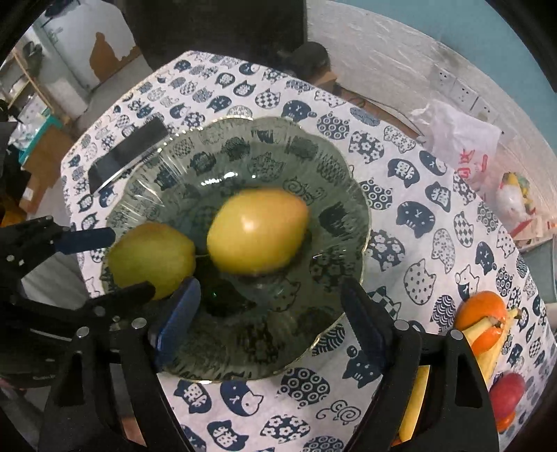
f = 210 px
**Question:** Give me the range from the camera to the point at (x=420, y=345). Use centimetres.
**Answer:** 5.6 cm

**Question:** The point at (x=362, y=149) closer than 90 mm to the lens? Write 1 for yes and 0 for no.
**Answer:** 0

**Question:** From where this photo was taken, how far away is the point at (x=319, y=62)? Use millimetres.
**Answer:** 612 mm

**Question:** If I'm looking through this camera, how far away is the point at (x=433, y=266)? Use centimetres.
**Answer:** 15.4 cm

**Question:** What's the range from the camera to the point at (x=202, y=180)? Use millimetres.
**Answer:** 232 mm

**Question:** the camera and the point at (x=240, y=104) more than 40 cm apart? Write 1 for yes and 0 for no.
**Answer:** 0

